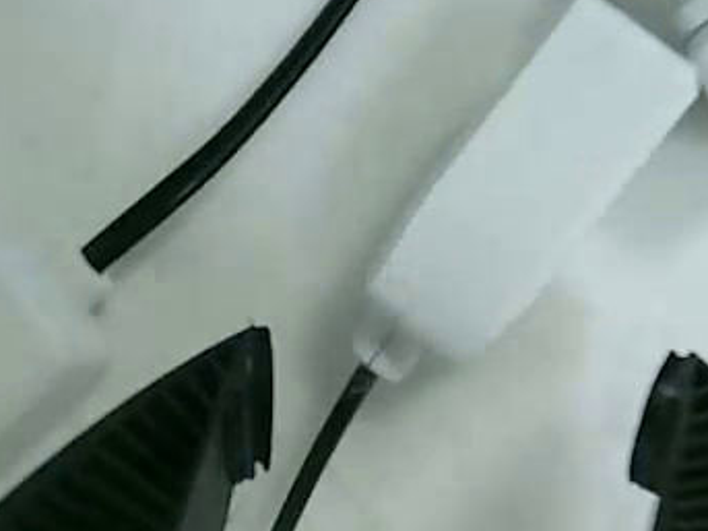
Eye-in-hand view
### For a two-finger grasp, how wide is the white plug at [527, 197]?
about 2.0 centimetres

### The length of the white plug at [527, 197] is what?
about 5.2 centimetres

